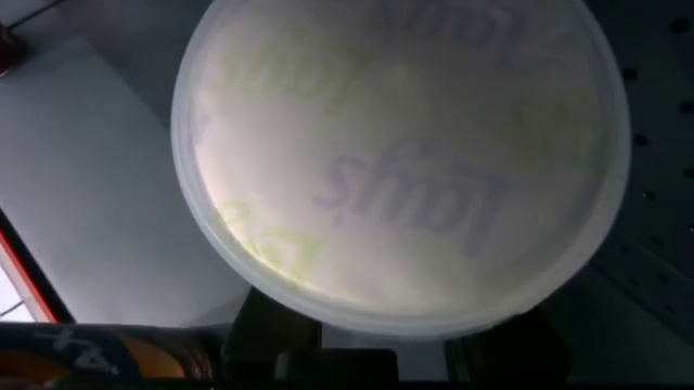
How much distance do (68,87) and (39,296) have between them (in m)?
0.19

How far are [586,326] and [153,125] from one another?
1.212ft

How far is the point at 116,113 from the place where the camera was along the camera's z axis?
31.4cm

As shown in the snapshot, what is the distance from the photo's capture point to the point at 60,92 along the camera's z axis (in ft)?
1.06

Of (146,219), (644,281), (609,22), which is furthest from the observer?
(146,219)

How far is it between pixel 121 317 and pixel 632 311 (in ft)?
1.15

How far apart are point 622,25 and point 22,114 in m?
0.43

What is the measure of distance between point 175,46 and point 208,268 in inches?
8.98

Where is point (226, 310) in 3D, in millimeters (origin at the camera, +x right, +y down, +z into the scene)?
(-82, 80, 245)

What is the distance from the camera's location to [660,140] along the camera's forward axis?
16.4cm

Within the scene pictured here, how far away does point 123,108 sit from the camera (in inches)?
12.44

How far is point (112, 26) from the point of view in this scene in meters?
0.36

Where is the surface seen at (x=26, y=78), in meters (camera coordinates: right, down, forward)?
(-0.296, -0.108, 0.330)

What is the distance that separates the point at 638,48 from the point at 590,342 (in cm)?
18.8

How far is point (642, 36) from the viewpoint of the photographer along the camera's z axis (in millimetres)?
142

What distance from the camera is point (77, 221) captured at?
0.27 meters

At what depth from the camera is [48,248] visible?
0.26 meters

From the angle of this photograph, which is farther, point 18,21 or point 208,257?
point 18,21

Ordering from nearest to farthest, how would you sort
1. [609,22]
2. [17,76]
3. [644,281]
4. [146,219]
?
[609,22], [644,281], [146,219], [17,76]

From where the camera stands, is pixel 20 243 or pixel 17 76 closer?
pixel 20 243

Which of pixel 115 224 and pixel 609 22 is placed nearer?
pixel 609 22

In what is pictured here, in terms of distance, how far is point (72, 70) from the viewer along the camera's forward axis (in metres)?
0.34

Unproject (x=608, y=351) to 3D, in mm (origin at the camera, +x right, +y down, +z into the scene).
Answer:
(174, 104, 234)
